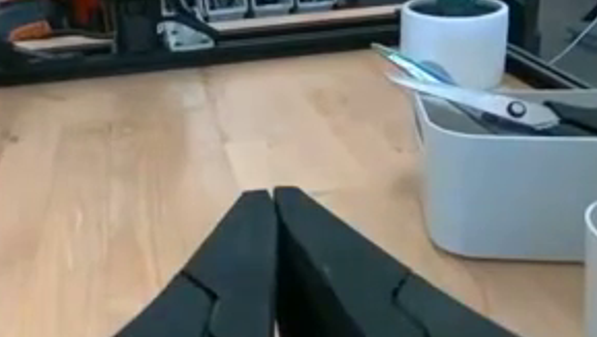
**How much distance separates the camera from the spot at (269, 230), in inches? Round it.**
3 in

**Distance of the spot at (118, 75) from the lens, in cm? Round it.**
72 cm

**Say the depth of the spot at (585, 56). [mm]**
3226 mm

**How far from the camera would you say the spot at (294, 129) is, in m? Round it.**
0.58 m

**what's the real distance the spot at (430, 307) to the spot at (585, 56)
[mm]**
3449 mm

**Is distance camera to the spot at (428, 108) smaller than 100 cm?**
Yep

